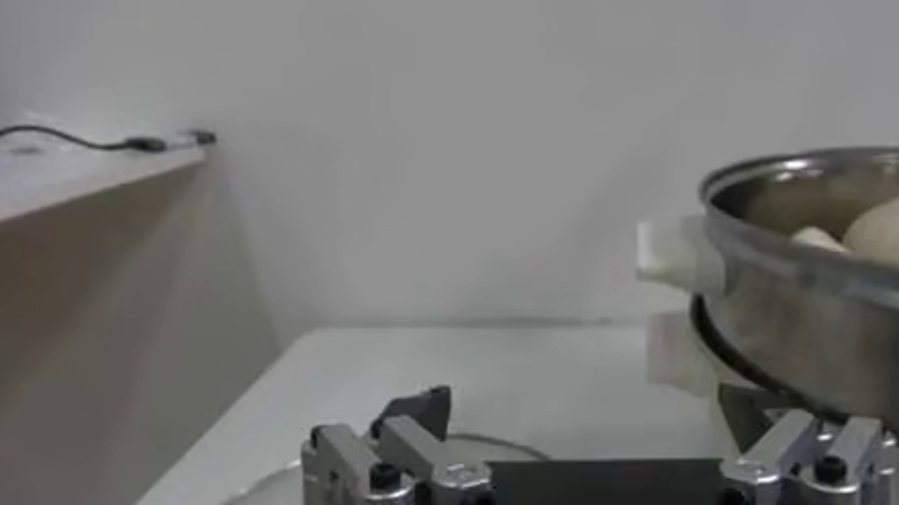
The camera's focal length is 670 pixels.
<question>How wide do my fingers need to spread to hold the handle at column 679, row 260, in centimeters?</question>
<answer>4.2 centimeters or so.</answer>
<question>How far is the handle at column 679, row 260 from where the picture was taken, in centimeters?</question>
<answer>Its depth is about 33.7 centimeters.</answer>
